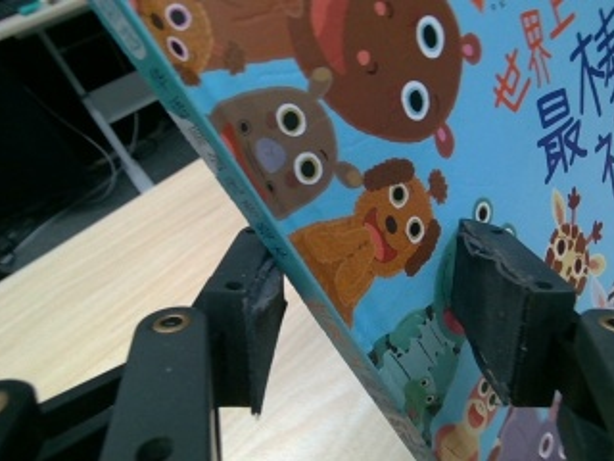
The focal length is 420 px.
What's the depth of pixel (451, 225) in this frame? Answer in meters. 0.097 m from the camera.
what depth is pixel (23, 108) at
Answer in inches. Around 61.8 in.
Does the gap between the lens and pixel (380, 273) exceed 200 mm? No.
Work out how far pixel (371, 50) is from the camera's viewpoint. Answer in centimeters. 8.4 cm.
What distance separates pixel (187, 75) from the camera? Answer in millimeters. It's 66 mm away.
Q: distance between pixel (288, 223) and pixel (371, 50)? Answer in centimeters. 4.0 cm or so.
